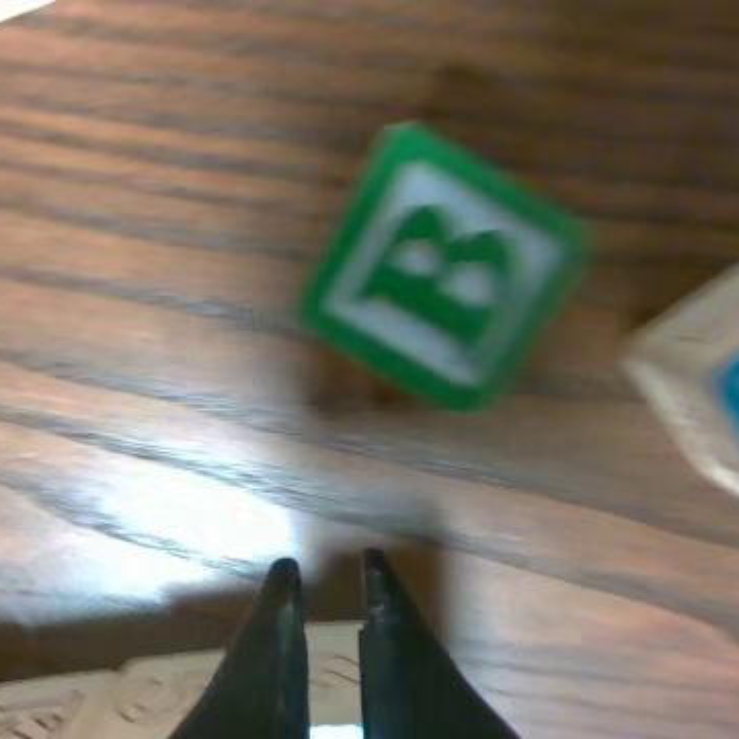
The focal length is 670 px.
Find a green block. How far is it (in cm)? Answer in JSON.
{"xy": [452, 265], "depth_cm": 8.9}
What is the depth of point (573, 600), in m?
0.13
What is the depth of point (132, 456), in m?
0.13
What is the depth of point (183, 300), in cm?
12.3
